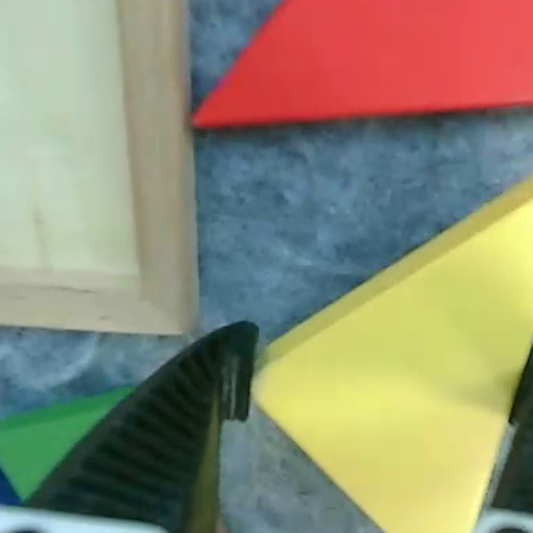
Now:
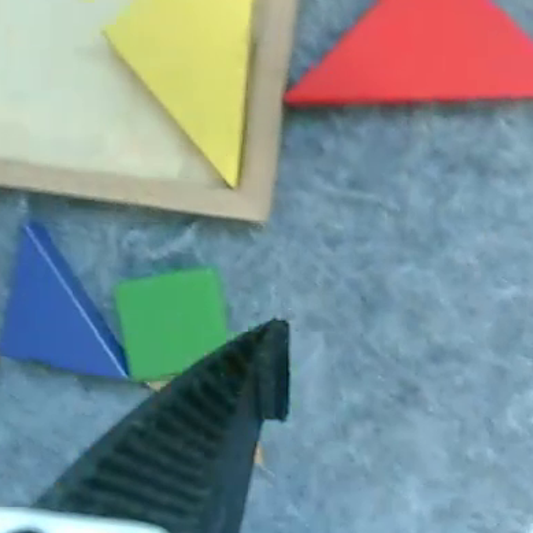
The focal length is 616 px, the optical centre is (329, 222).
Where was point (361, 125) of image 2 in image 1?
[347, 150]
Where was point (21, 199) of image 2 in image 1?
out of view
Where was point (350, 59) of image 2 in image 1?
[316, 45]
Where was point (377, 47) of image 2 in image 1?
[368, 16]
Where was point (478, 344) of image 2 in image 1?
out of view
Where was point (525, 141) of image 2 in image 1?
out of view
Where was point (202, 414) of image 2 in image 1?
on the gripper
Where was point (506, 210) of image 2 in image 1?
out of view
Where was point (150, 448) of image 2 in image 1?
on the gripper
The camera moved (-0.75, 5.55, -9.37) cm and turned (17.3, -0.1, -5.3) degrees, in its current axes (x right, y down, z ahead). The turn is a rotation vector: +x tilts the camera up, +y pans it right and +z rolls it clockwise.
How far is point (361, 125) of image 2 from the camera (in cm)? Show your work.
Same point in image 1: (347, 150)
Lens distortion: small
Without the rotation = (347, 150) rotated by (-17.3, 0.1, 5.3) degrees = (346, 339)
Shift in y = 339 - 125 = 214 px
Pixels from centre = 339 - 222 = 117 px
Depth = (focal length * move down - pixels from centre * move ahead) / shift = (616 * 5.55 - 117 * (-9.37)) / 214 = (3418.8 - (-1096.29)) / 214 = 4515.09 / 214 = 21.1 cm
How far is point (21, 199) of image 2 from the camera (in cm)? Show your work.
Same point in image 1: out of view, so can't triangulate
Depth by eye ~ 21.9 cm
